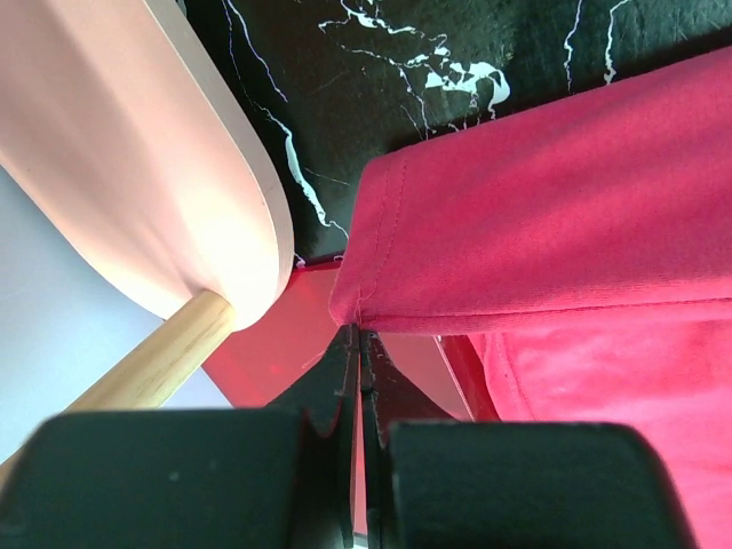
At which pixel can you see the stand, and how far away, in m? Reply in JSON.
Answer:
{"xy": [126, 149], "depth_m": 0.214}

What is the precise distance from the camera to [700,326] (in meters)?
0.173

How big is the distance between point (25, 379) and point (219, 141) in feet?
0.697

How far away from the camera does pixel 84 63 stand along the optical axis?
7.56 inches

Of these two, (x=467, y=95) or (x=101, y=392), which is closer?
(x=467, y=95)

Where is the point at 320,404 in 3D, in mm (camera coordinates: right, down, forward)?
(-9, 23, 82)

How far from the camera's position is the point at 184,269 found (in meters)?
0.253

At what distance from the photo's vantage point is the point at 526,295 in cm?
12.6

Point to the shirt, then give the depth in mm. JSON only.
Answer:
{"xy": [549, 206], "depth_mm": 133}

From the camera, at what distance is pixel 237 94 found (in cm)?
20.5

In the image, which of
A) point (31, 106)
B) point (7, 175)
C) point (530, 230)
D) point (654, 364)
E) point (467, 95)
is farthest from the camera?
point (7, 175)

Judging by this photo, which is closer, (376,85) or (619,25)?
(619,25)

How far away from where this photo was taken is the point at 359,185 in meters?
0.170

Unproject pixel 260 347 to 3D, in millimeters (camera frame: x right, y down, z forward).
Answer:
(-77, 49, 320)

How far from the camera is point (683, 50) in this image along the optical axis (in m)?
0.133

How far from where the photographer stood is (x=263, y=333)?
12.12 inches

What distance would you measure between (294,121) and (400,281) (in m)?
0.104

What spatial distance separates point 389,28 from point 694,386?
0.637 ft

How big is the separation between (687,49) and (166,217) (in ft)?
0.747
